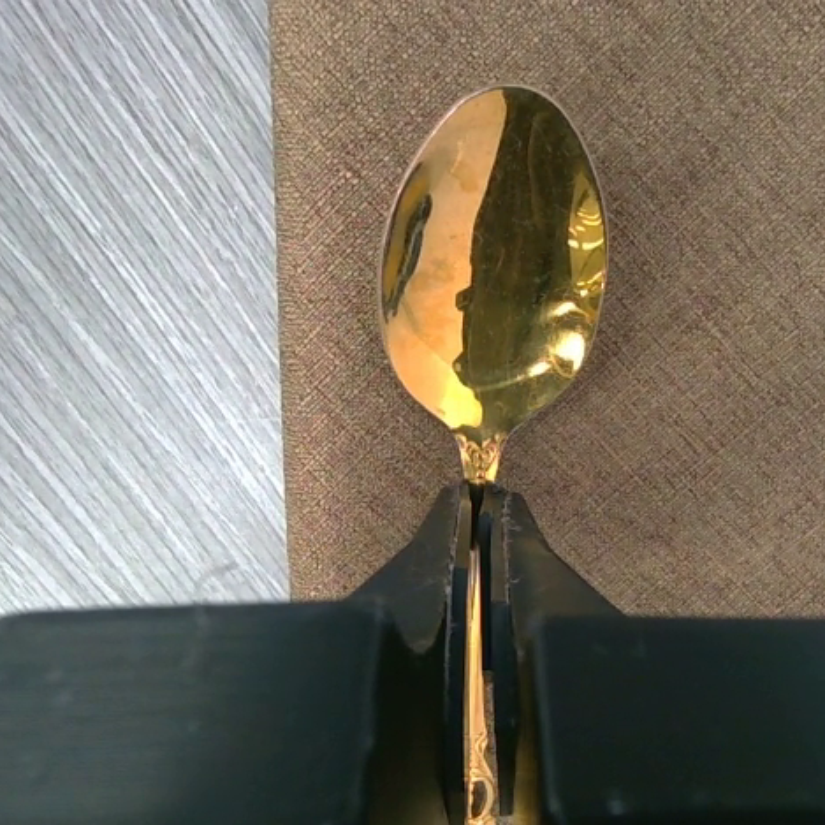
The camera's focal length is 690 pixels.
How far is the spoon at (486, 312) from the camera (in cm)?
12.7
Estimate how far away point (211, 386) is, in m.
0.160
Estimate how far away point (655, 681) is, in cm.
3.2
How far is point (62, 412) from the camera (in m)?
0.162
